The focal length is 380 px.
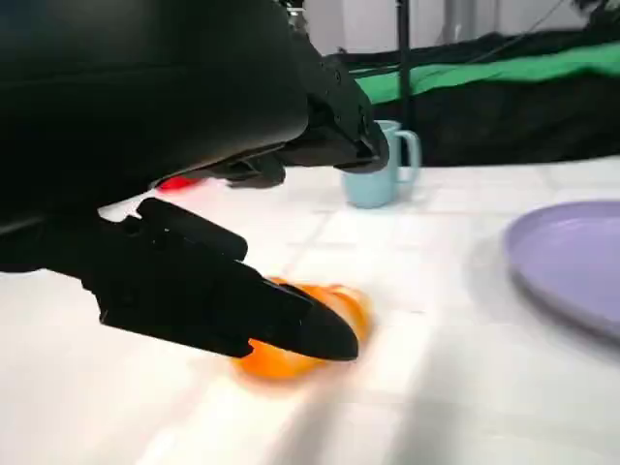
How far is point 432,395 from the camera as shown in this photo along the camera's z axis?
225mm

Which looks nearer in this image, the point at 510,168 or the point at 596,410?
the point at 596,410

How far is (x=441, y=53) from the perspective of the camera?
0.86 metres

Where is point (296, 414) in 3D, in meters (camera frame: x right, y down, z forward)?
(-0.011, 0.110, 0.230)

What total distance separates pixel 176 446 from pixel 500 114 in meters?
0.72

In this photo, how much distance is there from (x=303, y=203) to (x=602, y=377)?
391mm

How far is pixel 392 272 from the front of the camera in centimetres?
34.9

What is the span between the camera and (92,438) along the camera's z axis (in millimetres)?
240

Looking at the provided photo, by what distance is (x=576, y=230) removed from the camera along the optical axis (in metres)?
0.34

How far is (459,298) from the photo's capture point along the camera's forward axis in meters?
0.30

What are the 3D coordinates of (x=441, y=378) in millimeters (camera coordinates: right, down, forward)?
(78, 89, 234)

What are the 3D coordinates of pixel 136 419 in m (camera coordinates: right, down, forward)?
(-0.117, 0.122, 0.247)

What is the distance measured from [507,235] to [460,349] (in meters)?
0.12

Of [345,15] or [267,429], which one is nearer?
[267,429]

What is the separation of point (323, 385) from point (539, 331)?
149mm

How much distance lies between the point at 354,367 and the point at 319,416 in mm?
42

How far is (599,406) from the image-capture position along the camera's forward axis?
0.20m

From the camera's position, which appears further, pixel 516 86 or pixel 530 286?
pixel 516 86

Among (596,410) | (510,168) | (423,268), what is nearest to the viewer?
(596,410)

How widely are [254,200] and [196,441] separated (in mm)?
395

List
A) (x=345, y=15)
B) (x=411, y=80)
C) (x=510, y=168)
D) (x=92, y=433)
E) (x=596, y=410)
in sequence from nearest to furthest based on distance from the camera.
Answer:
(x=596, y=410) < (x=92, y=433) < (x=510, y=168) < (x=411, y=80) < (x=345, y=15)

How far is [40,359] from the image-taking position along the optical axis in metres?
0.32

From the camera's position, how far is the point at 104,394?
0.27 metres
